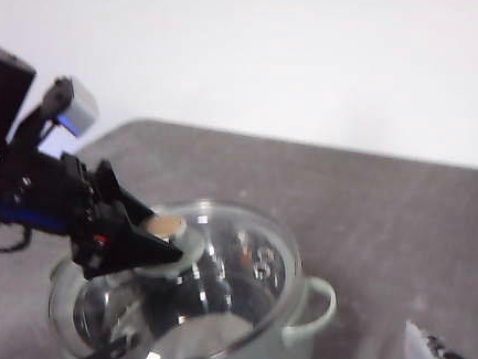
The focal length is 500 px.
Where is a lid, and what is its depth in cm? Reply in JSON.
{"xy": [199, 306], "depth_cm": 56.8}
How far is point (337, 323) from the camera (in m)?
0.588
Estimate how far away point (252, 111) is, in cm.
97.5
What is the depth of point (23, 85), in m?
0.328
